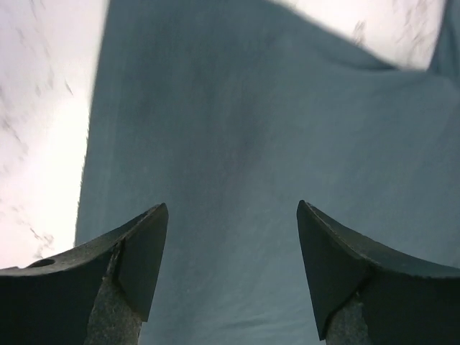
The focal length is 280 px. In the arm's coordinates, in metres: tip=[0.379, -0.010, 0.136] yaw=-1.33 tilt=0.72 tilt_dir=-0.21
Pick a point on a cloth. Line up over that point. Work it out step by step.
Cloth: pixel (235, 111)
Where the gripper would land: (183, 161)
Offset right in the picture: about 0.054 m
Offset up in the picture: about 0.047 m
Picture right, in the arm's axes = (cos(yaw), sin(yaw)) = (cos(-1.33), sin(-1.33)) = (0.238, -0.971)
Picture up, in the arm's axes = (-sin(yaw), cos(yaw)) = (0.971, 0.238)
Move = offset right * picture right + offset up * picture up = 0.054 * (0.238, -0.971) + 0.047 * (0.971, 0.238) = (0.058, -0.041) m
Goal = tip + move = (0.379, -0.010) + (0.058, -0.041) = (0.437, -0.051) m
Length of the move = sqrt(0.058^2 + (-0.041)^2) = 0.071 m
Lined up before the move (within 0.02 m)? 0.071 >= 0.02, so no
